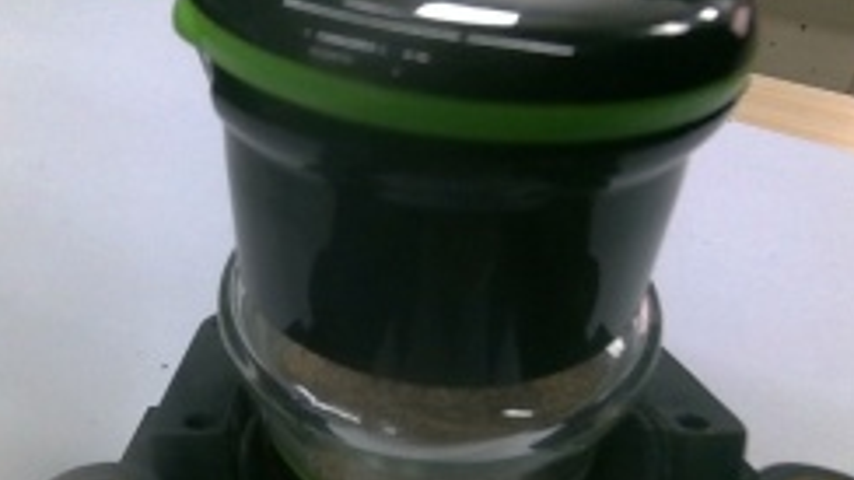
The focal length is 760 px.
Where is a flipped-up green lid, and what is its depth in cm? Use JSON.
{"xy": [484, 19], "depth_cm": 4.1}
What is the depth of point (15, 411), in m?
0.164
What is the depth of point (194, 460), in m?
0.071
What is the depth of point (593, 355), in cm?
6.1
